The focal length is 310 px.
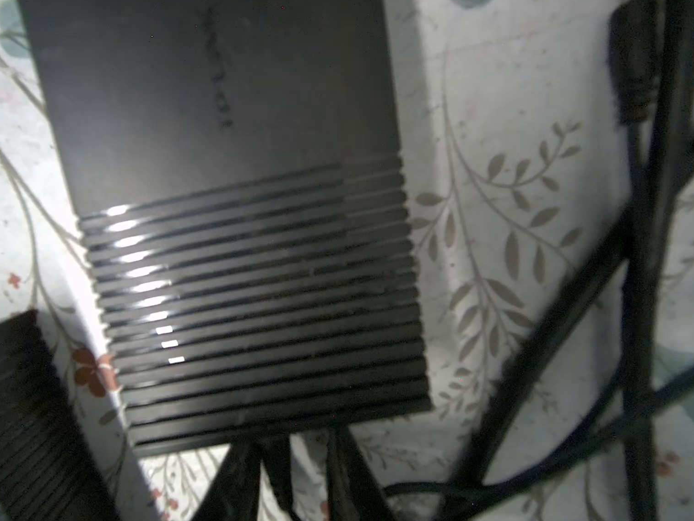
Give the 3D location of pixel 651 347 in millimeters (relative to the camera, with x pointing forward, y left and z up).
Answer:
(97, -79, -21)

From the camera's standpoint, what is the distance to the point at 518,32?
8.7 cm

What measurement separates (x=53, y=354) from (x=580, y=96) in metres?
0.163

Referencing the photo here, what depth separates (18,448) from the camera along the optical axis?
66mm

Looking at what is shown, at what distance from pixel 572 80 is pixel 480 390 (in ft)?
0.275

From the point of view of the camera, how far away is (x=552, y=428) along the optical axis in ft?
0.356

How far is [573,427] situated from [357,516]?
0.081 metres

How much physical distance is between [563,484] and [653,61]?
0.114 metres

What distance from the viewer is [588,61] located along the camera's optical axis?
91mm

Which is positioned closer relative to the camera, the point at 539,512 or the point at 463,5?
the point at 463,5

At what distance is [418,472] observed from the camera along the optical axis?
104mm

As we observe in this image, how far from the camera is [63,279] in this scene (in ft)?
0.253

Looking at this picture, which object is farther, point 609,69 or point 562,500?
point 562,500

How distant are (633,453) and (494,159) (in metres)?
0.090

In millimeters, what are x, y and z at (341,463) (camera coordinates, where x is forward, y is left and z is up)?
(77, 2, -46)

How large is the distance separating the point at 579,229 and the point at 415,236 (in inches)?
1.82

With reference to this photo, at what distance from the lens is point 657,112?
8.6 cm

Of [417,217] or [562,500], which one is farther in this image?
[562,500]

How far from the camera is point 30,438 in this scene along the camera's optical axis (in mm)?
70

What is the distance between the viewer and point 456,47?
0.085 m

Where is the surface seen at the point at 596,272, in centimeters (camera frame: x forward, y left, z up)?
(9.8, -6.7, -0.3)
